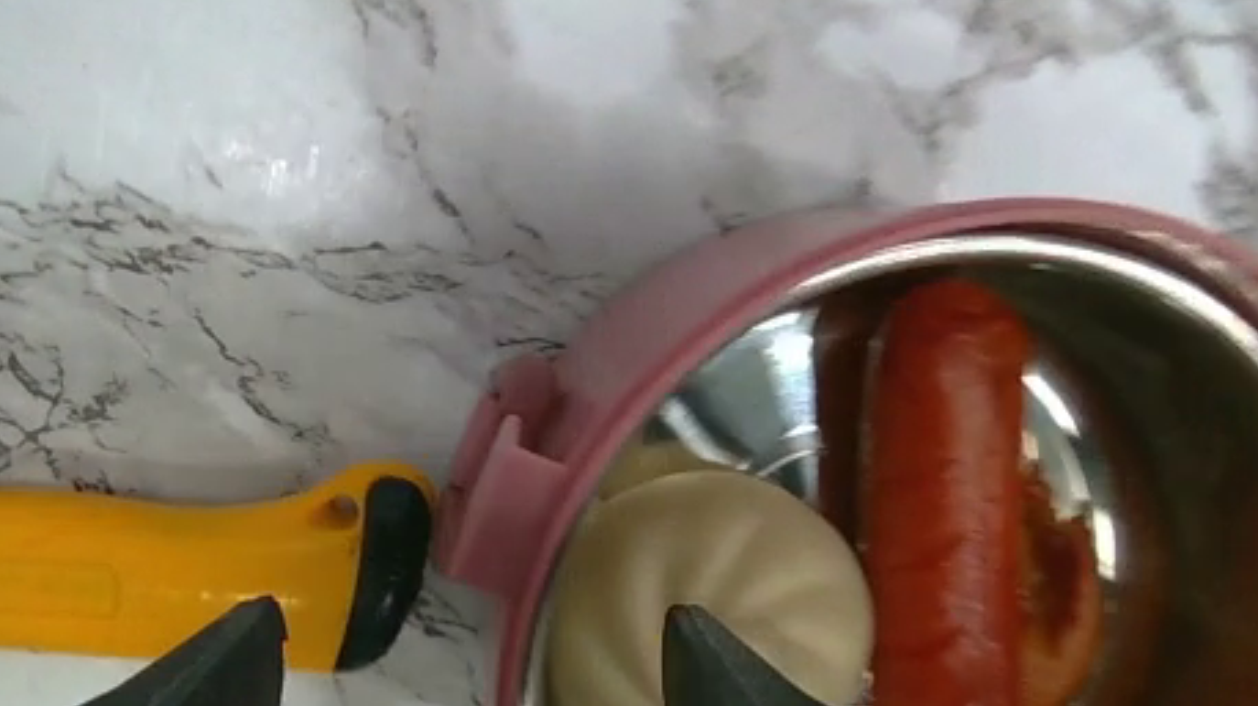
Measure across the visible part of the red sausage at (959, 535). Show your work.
Actual size ≈ 2.5 cm
Endpoints: (868, 534), (1016, 537)
Apparent size = sqrt((1016 - 868)^2 + (537 - 534)^2) = 148 px
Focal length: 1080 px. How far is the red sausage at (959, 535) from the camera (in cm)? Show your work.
Depth = focal length * actual size / apparent size = 1080 * 2.5 / 148 = 18.2 cm
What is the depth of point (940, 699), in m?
0.189
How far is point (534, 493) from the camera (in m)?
0.147
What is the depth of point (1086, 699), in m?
0.213
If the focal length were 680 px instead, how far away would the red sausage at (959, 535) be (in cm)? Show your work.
Depth = focal length * actual size / apparent size = 680 * 2.5 / 148 = 11.5 cm
